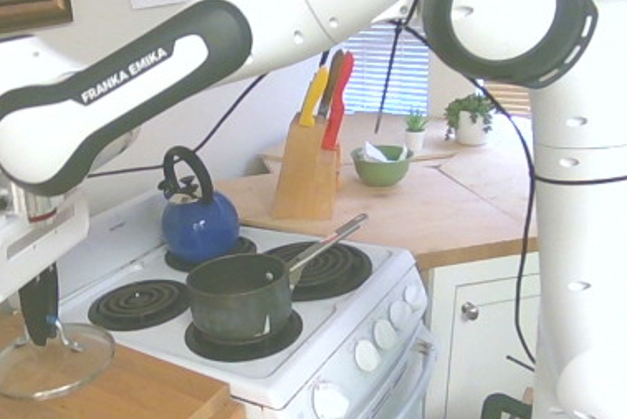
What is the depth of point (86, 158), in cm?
58.0
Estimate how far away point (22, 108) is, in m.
0.568
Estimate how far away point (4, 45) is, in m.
0.650
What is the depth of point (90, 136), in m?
0.570
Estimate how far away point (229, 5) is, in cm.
53.8
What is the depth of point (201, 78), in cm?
54.9
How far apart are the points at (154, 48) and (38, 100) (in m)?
0.111
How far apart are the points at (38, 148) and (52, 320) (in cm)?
29.6
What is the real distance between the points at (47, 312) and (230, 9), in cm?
43.1
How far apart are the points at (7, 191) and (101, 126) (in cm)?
18.3
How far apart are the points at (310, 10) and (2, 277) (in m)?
0.401
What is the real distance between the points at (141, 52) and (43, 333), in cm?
39.3
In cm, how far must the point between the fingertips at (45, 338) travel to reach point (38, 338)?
1.2
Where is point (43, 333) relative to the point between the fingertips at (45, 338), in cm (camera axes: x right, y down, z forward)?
0.3, -0.8, -1.8
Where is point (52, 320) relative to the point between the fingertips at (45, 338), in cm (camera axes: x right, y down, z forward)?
1.0, -2.3, -0.8
